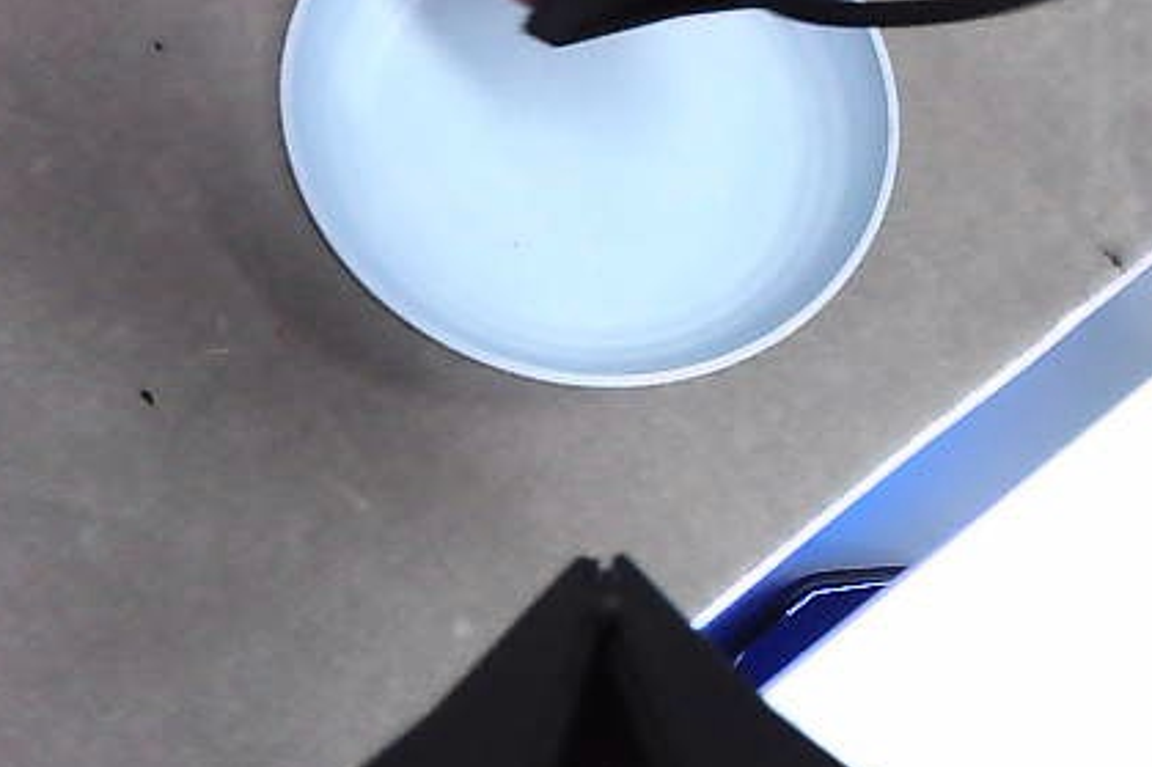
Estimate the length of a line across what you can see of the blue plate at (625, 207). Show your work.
Real size ≈ 19.4 cm
Opposite edges: (285, 54), (858, 263)
Apparent size = √((858 - 285)² + (263 - 54)²) = 610 px
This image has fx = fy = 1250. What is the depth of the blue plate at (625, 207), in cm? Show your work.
Distance from the camera = focal length · real size / apparent size = 1250 · 19.4 / 610 = 39.8 cm
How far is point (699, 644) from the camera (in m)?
0.107
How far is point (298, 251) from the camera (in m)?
0.399
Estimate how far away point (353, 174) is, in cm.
39.9
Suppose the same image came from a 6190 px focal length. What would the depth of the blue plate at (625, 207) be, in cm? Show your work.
Distance from the camera = focal length · real size / apparent size = 6190 · 19.4 / 610 = 196.9 cm
